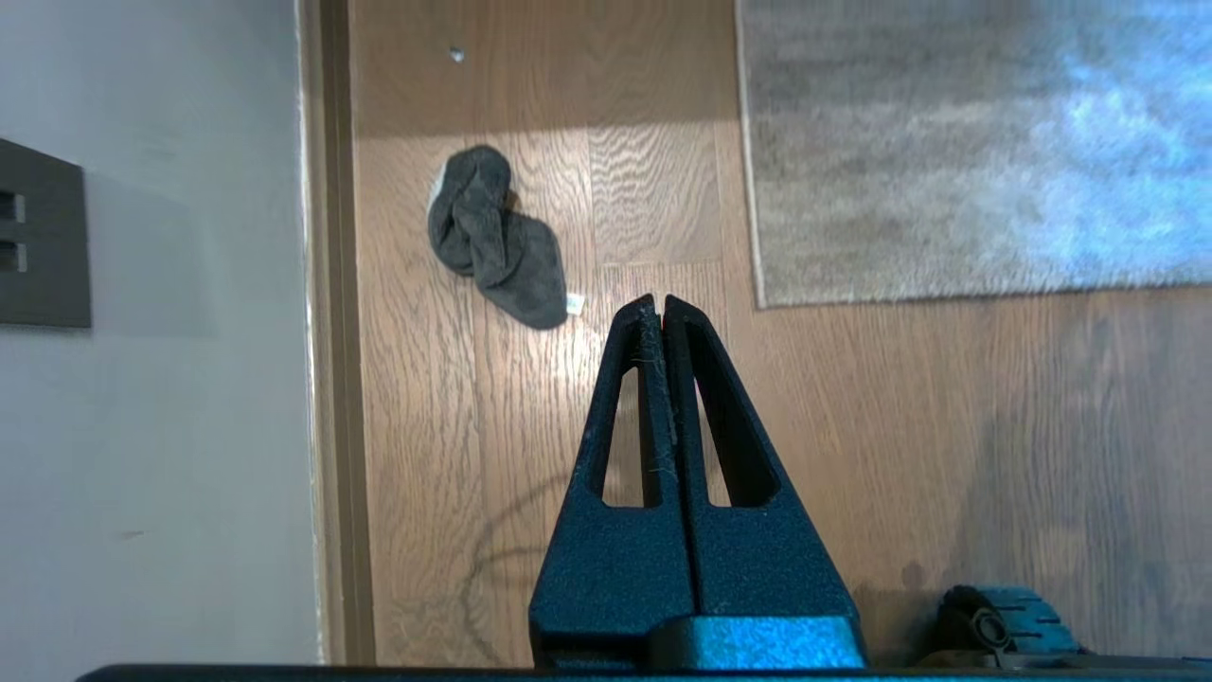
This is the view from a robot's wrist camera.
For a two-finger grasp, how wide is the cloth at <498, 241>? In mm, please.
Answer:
98 mm.
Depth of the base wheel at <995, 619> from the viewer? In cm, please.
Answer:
45.1 cm.
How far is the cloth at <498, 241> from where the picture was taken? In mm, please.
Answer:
555 mm.
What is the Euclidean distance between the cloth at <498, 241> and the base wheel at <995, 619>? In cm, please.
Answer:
49.4 cm.
